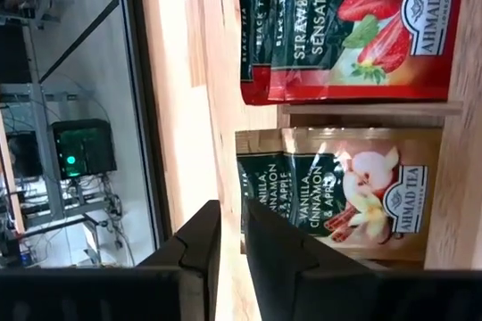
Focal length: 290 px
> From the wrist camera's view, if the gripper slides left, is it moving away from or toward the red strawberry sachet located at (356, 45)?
away from
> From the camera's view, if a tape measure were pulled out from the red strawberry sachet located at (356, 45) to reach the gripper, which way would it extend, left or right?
left
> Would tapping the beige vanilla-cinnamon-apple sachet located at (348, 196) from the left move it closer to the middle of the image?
no
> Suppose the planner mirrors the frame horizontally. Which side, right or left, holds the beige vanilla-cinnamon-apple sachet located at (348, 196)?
left
